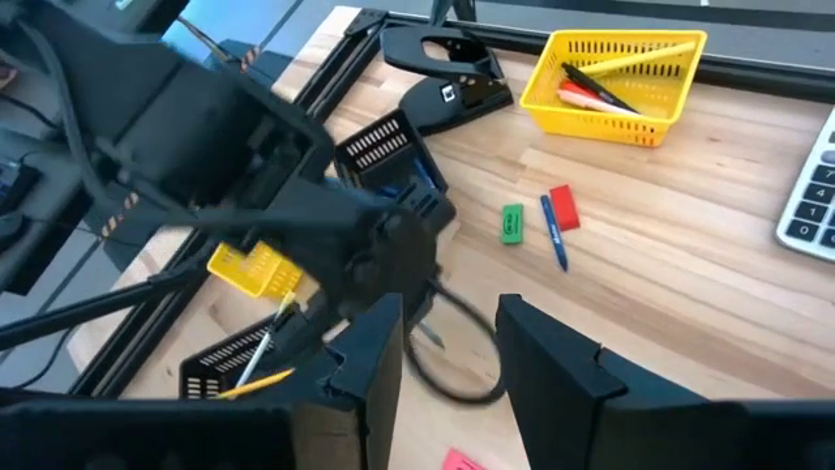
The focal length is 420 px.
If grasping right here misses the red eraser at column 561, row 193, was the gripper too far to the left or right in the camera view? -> Left
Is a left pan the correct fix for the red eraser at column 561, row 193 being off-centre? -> No
